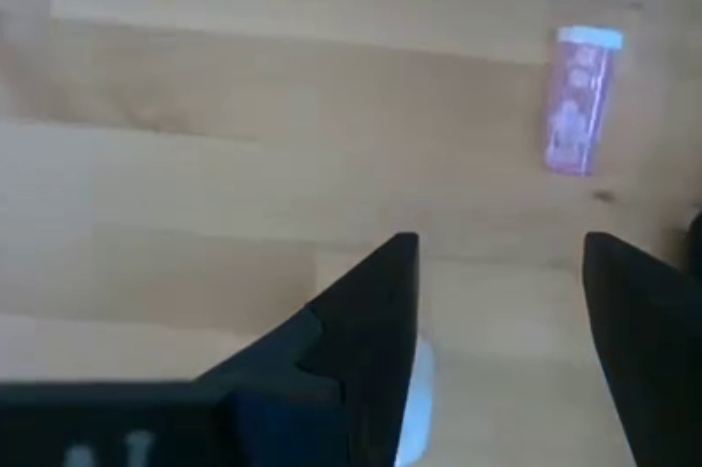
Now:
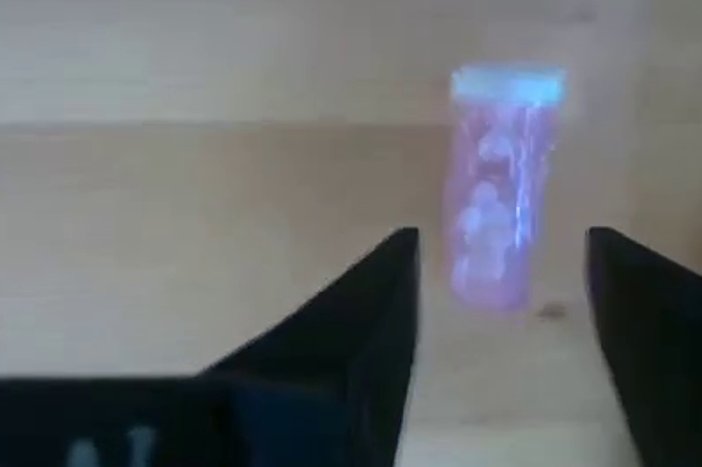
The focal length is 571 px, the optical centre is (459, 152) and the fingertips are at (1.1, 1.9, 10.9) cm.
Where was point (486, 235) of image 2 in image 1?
[569, 134]
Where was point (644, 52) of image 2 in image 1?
[674, 32]
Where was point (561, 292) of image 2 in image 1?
[612, 184]
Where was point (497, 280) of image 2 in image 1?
[573, 162]
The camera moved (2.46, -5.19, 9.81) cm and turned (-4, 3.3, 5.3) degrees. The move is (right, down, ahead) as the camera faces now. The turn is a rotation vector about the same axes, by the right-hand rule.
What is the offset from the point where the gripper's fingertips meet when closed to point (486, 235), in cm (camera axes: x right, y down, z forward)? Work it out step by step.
Same point in image 1: (569, 134)
Lens distortion: small
With the camera's turn undone = (569, 134) rotated by (4, -3.3, -5.3) degrees = (532, 86)
Shift in y = 86 - 235 = -149 px
Pixels from centre = 86 - 152 = -66 px
Depth = (focal length * move down - pixels from centre * move ahead) / shift = (571 * (-5.19) - (-66) * 9.81) / (-149) = (-2963.49 - (-647.46)) / (-149) = -2316.03 / (-149) = 15.5 cm
Right of the camera = (x - centre x) * depth / focal length = (486 - 459) * 15.5 / 571 = 0.7 cm
Down from the camera = (y - centre y) * depth / focal length = (235 - 152) * 15.5 / 571 = 2.3 cm
From the fingertips = (right, down, depth) - fingertips = (0.7, 2.3, 15.5) - (1.1, 1.9, 10.9) = (-0.4, 0.4, 4.6) cm
Would closing now pinch that exact spot? no
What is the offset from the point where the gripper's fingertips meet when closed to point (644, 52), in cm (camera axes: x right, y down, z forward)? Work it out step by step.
Same point in image 1: (674, 32)
Lens distortion: small
With the camera's turn undone = (674, 32) rotated by (4, -3.3, -5.3) degrees = (627, -25)
Shift in y = -25 - 52 = -77 px
Pixels from centre = -25 - 152 = -177 px
Depth = (focal length * move down - pixels from centre * move ahead) / shift = (571 * (-5.19) - (-177) * 9.81) / (-77) = (-2963.49 - (-1736.37)) / (-77) = -1227.12 / (-77) = 15.9 cm
Right of the camera = (x - centre x) * depth / focal length = (644 - 459) * 15.9 / 571 = 5.2 cm
Down from the camera = (y - centre y) * depth / focal length = (52 - 152) * 15.9 / 571 = -2.8 cm
From the fingertips = (right, down, depth) - fingertips = (5.2, -2.8, 15.9) - (1.1, 1.9, 10.9) = (4.1, -4.7, 5.0) cm
Would closing now pinch that exact spot? no
